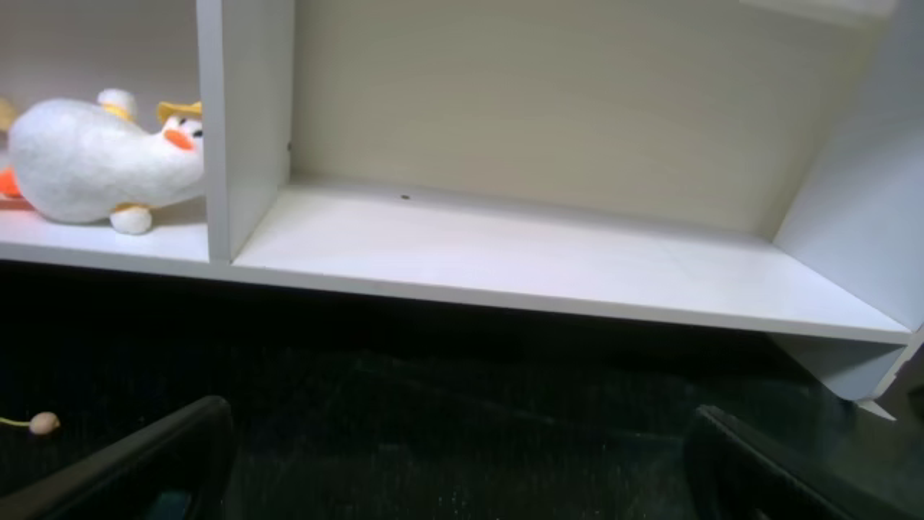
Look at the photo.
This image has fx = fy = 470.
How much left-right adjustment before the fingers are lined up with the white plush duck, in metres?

left by 0.218

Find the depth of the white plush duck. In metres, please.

0.277

